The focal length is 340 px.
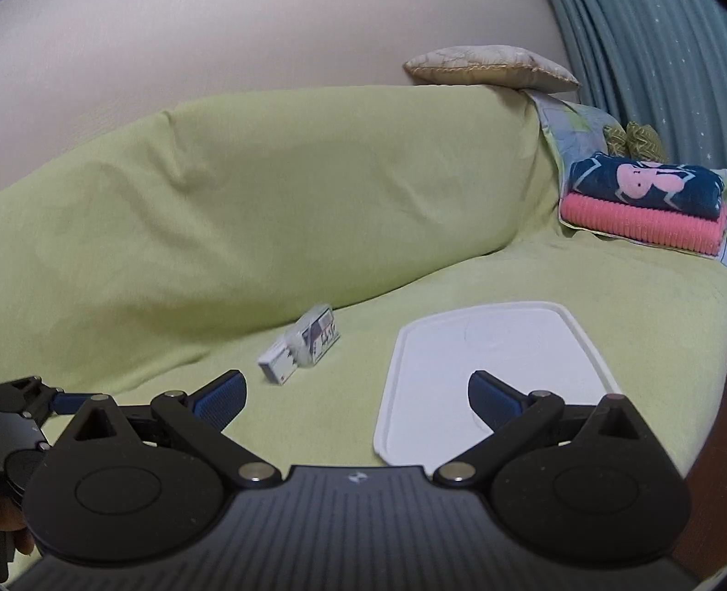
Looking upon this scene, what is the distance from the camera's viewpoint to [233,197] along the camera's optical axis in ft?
1.764

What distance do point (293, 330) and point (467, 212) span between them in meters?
0.490

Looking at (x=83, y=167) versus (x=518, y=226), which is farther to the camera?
(x=518, y=226)

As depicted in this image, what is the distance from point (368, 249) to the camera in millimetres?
641

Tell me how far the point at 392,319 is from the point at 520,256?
1.224 feet

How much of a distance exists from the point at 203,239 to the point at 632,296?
69.8 centimetres

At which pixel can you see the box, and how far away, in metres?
(277, 363), 0.433 metres

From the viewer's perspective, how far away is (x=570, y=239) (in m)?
0.766

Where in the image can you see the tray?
(493, 336)

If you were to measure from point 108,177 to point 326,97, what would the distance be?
0.439 meters

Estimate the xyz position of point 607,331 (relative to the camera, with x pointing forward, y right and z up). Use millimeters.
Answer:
(347, 304, -46)

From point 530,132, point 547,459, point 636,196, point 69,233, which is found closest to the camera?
point 547,459

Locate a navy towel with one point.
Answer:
(645,187)

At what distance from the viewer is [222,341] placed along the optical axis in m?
0.596

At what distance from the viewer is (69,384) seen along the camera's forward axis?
41.2 centimetres

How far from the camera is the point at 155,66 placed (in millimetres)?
636

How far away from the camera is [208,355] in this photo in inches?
22.36

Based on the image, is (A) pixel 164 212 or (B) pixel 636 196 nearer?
(A) pixel 164 212

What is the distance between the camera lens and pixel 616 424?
70 millimetres

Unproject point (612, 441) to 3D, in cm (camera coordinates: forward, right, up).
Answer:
(5.6, 5.5, -3.3)

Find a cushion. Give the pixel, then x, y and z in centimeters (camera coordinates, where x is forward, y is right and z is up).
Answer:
(489, 72), at (72.9, 34.0, 59.3)
